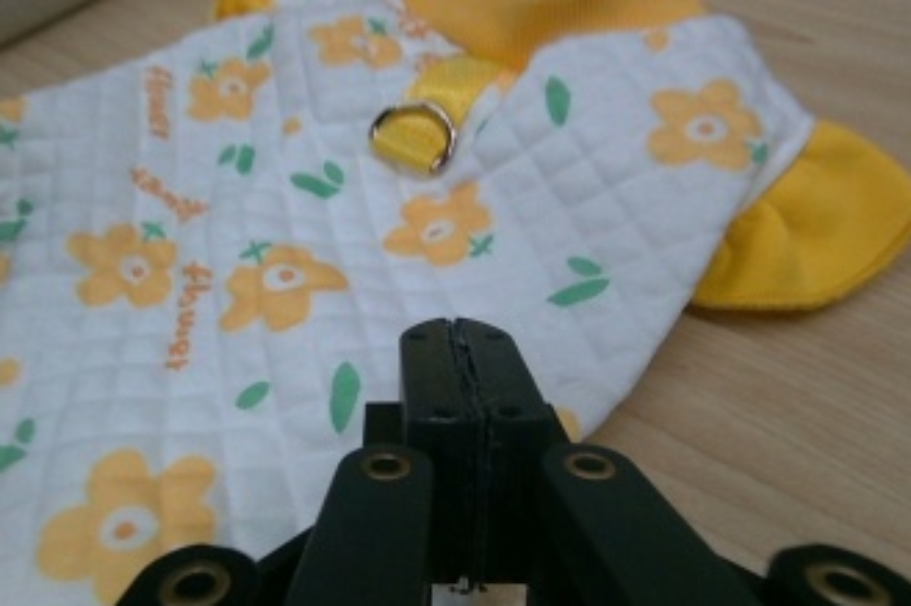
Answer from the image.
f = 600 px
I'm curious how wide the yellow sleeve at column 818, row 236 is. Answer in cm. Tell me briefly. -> The width of the yellow sleeve at column 818, row 236 is 3.0 centimeters.
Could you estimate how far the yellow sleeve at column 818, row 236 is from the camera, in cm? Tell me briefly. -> Along the camera's viewing axis, the yellow sleeve at column 818, row 236 is 14.6 centimeters out.
